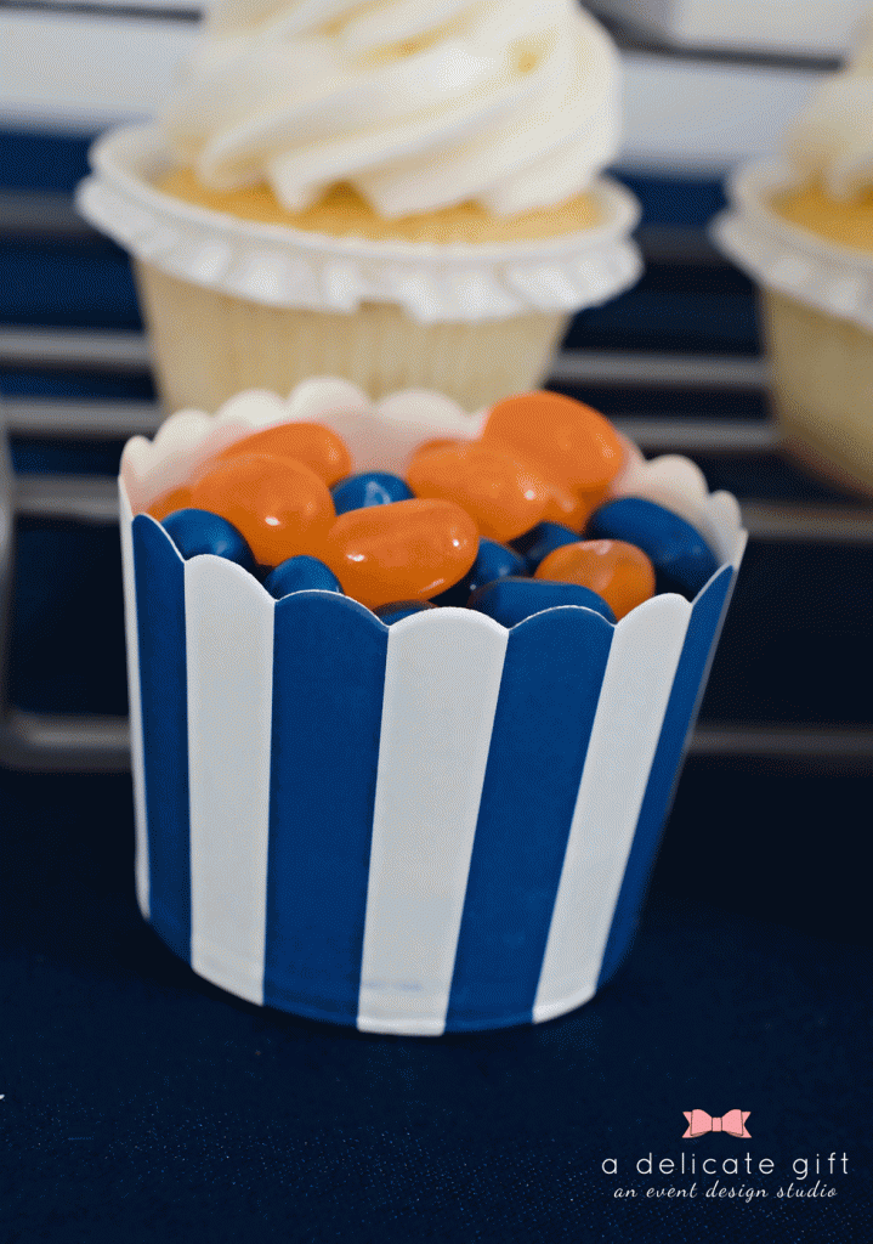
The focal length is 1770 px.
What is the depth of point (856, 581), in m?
0.30
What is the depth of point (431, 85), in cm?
22.0
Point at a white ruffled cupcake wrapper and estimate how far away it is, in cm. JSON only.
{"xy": [350, 261], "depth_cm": 21.9}
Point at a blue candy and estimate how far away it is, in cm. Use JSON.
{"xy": [532, 599], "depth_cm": 17.9}
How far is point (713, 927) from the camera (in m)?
0.22
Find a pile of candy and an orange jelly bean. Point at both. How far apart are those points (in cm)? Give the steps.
Pile of candy: pixel (442, 516), depth ≈ 18.6 cm
Orange jelly bean: pixel (401, 550), depth ≈ 18.3 cm
Gap across the image ≈ 0.6 cm
Depth gap = 18.6 − 18.3 = 0.3 cm
Total distance = √(gap across the image² + depth gap²) = √(0.6² + 0.3²) = 0.7 cm
